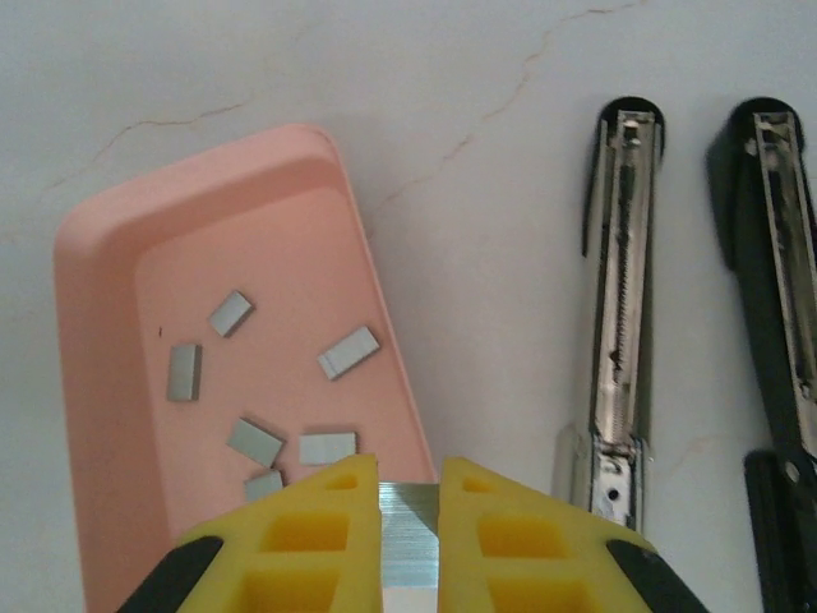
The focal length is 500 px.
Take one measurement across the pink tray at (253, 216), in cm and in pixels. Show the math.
Physical size: about 13.2 cm
Opposite edges: (66, 407), (385, 312)
Apparent size = sqrt((385 - 66)^2 + (407 - 312)^2) = 333 px
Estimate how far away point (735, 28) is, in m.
0.24
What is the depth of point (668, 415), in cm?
19.9
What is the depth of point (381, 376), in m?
0.22
